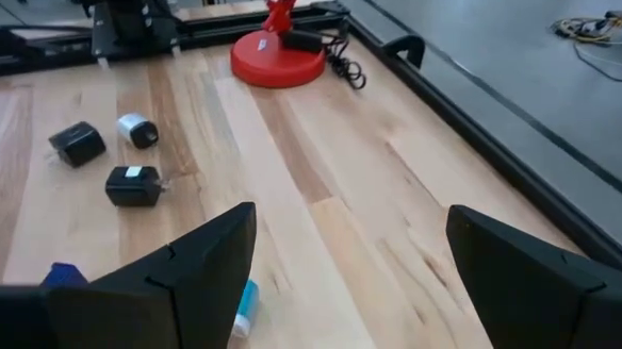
How far apart sideways are the gripper tips and the small white-and-grey cylinder at pixel (137, 130), and in what direction (centimetres)? Count right as positive.
Answer: -21.6
In the approach direction, what's the distance between the fingertips and the small white-and-grey cylinder at pixel (137, 130) (centimetres)?
Answer: 27.6
